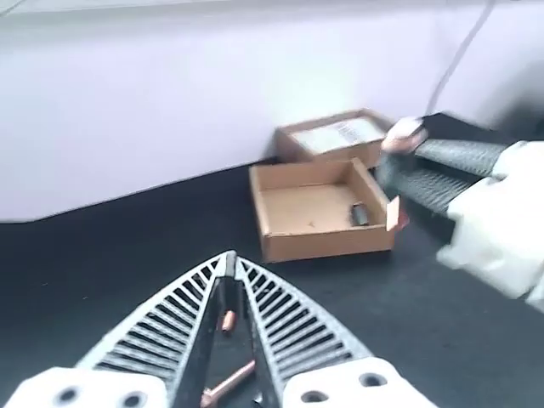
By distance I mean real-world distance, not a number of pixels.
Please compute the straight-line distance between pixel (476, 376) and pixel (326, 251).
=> 0.175 meters
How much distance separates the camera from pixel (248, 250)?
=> 0.445 meters
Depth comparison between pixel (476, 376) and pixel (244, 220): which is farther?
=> pixel (244, 220)
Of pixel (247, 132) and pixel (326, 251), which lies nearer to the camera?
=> pixel (326, 251)
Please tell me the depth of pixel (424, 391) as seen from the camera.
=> 0.318 meters
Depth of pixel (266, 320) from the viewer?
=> 0.096 meters
